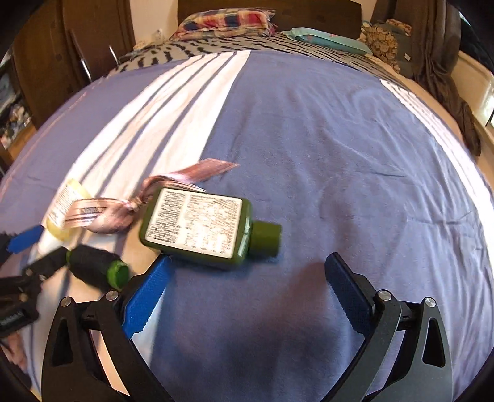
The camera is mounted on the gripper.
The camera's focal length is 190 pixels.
Width-wise, the green bottle located at (198, 227) comes in at 4.0 cm.
A straight line from the green bottle located at (198, 227) to the soft bed located at (355, 148) would be 17.9 cm long.
The distance between the camera and the soft bed located at (355, 148) comes out to 17.7 cm.
